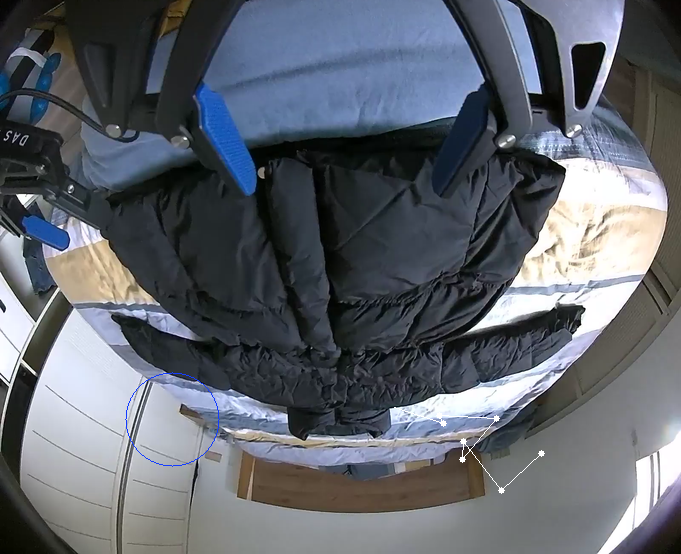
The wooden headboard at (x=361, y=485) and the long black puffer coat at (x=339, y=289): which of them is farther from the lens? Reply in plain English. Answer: That would be the wooden headboard.
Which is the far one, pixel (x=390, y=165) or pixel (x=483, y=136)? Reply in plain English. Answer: Pixel (x=390, y=165) is farther.
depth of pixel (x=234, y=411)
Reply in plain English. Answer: About 0.935 m from the camera.
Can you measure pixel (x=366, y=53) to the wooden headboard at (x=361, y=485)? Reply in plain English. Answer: About 2.119 m.
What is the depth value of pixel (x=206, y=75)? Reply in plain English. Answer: The depth is 0.190 m.
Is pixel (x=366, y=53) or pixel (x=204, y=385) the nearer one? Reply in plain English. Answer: Pretty sure it's pixel (x=366, y=53).
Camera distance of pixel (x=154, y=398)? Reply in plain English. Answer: Roughly 1.364 m.
